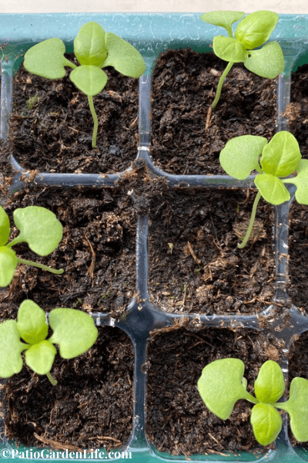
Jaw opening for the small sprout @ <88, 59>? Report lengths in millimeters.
39 mm

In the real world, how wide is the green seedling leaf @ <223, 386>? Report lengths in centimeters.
1.7 cm

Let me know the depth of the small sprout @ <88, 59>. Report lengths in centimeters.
19.5 cm

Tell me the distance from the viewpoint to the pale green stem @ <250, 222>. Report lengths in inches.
8.3 in

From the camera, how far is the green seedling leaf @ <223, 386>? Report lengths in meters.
0.186 m

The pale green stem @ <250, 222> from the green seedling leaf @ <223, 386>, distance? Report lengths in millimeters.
55 mm

